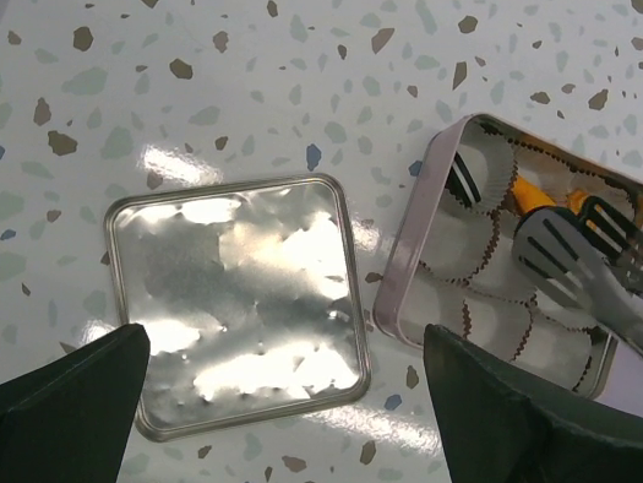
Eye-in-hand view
the surface at (255,41) depth (from camera) (cm): 38.4
the surface at (409,428) z distance from camera (cm): 39.5
line length the surface at (409,428) to the surface at (255,41) (cm): 34.1
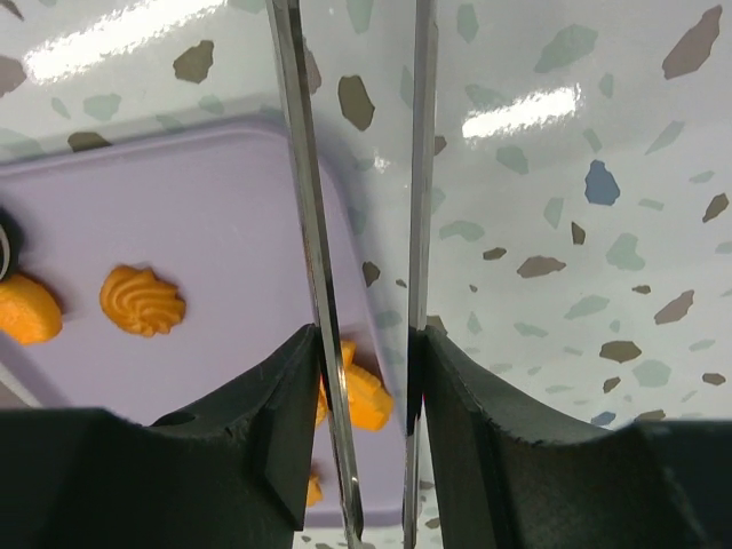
the surface at (589,476) depth (from camera) (cm): 4.1
the surface at (84,37) z distance from camera (cm): 16.1
line length the surface at (589,476) to the surface at (405,118) (cm): 15.2
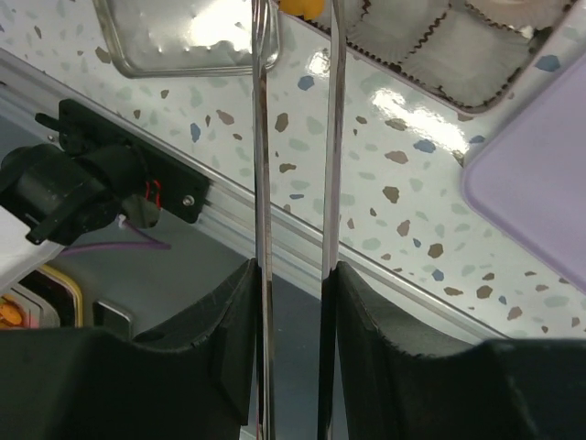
the surface at (356,145) depth (from camera) (cm): 34.0
the surface at (547,155) z distance from camera (cm): 29.0
line length the surface at (356,145) to the surface at (473,283) (cm): 19.2
